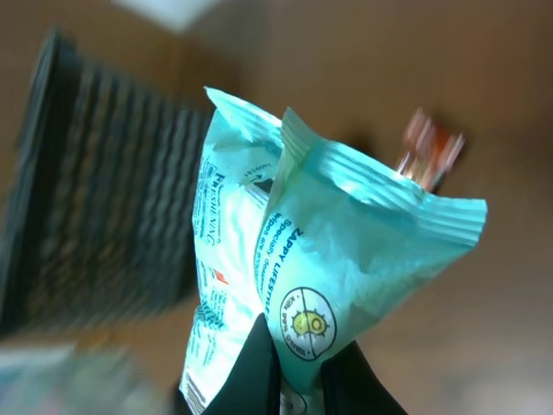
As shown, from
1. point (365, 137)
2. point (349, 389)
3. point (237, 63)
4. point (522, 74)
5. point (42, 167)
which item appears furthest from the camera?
point (237, 63)

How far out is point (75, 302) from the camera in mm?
513

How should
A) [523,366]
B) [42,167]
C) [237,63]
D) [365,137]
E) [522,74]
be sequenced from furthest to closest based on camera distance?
[237,63]
[42,167]
[365,137]
[522,74]
[523,366]

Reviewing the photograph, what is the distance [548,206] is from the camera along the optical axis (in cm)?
25.5

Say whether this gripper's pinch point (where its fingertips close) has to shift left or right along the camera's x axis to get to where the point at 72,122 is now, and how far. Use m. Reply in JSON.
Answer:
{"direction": "left", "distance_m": 0.251}

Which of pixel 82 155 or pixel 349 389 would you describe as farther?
pixel 82 155

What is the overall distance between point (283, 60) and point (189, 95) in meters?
0.34

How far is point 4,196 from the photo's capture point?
758 millimetres

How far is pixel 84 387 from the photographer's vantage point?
902 mm

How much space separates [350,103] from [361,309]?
0.39 m

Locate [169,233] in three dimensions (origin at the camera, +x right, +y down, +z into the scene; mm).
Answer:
(-162, 39, 578)

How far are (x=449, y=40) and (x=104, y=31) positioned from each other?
2.523ft

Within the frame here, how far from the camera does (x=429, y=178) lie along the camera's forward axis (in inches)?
12.42

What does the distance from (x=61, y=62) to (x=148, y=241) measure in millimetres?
255

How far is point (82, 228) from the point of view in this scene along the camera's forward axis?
49.2 centimetres

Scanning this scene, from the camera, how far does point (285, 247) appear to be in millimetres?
79

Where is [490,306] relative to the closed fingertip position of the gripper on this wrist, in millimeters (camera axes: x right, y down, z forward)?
(159, 40, 181)

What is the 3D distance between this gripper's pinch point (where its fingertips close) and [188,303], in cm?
61.3

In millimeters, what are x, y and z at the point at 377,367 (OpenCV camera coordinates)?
(95, 150, 346)

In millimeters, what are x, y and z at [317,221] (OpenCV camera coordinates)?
(9, 3, 79)

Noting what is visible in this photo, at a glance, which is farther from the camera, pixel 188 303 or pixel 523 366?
pixel 188 303

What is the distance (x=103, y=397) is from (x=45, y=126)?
75.9 cm

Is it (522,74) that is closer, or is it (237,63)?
(522,74)

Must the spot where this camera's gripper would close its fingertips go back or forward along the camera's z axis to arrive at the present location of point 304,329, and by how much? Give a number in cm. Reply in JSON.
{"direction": "back", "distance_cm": 2.2}

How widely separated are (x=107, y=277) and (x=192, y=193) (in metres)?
0.17

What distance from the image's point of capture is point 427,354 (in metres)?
0.31

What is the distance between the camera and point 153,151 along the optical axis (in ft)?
1.73
